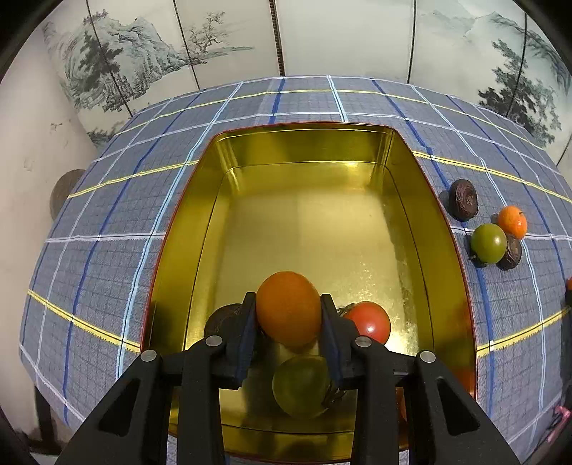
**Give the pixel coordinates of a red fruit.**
(370, 321)

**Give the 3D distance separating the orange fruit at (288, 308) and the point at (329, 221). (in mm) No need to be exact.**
97 millimetres

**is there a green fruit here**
yes

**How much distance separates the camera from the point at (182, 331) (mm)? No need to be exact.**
134 millimetres

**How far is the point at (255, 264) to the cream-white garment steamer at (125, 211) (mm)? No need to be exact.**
cream-white garment steamer not visible

